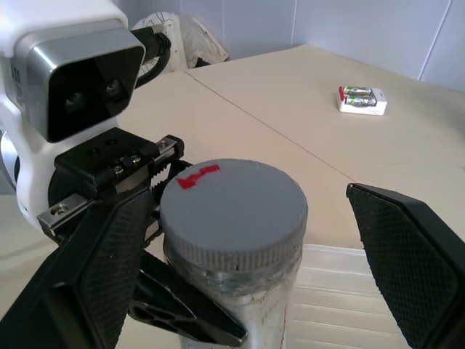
A gripper closing on the grey lid needs an opening of about 5 centimeters.
